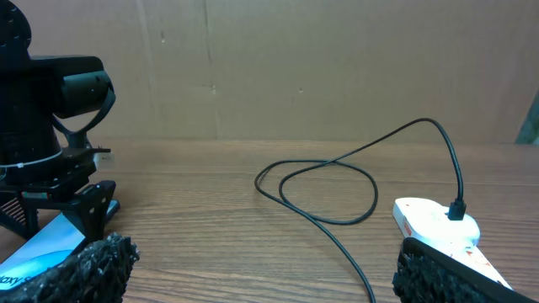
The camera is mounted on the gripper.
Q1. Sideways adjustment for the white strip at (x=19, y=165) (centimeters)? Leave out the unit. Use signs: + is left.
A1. +26.0

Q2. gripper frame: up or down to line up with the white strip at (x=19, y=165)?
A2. down

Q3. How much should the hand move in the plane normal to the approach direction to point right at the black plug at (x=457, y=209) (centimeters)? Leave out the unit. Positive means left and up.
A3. -20.5, -10.8

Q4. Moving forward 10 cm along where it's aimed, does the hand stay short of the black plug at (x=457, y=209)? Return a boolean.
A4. true

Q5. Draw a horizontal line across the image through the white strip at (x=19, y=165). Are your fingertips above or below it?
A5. below

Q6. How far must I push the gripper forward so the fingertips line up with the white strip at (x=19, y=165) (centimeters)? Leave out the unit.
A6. 17.7

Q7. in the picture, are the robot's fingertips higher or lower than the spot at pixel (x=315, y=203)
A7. lower

